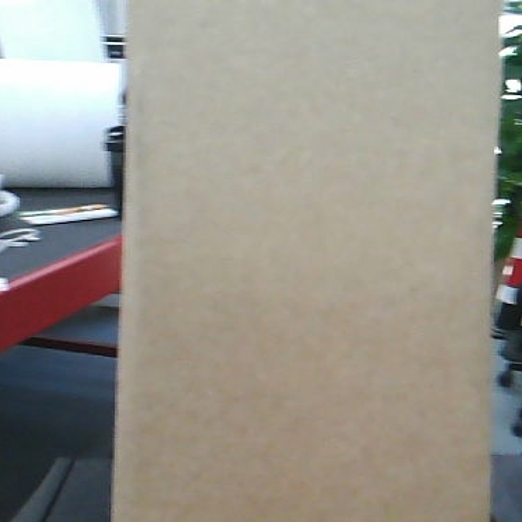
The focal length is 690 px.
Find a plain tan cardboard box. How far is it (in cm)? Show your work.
Pixel: (300, 517)
Edges: (122, 331), (488, 339)
Size in pixels = sqrt((488 - 122)^2 + (339 - 331)^2) = 366 px
True size ≈ 4.5 cm
Depth = focal length * true size / size in pixels = 690 * 4.5 / 366 = 8.5 cm
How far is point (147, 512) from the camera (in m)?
0.086
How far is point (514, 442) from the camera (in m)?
2.451
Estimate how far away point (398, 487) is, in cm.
8.7
